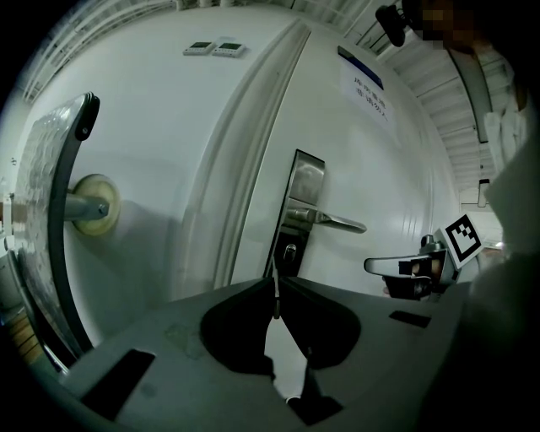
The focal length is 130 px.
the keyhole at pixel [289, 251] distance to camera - 23.2 centimeters.
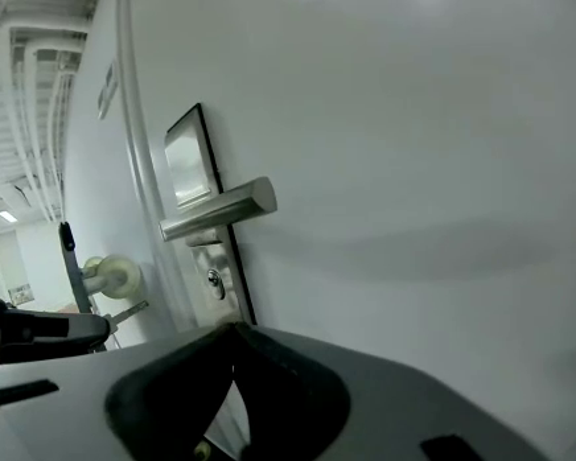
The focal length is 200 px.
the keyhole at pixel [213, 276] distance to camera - 21.5 centimeters.
